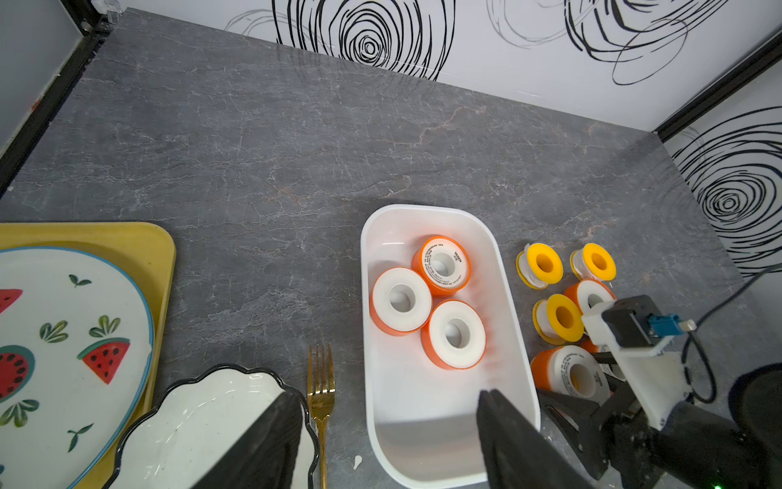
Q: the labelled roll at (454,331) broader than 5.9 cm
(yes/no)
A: yes
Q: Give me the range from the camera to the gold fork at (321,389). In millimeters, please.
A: The depth is 273 mm.
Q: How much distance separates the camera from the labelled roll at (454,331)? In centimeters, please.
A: The camera is 32.1 cm from the labelled roll at (454,331).
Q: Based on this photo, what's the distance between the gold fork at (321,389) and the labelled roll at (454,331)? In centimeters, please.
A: Estimated: 15.7 cm.
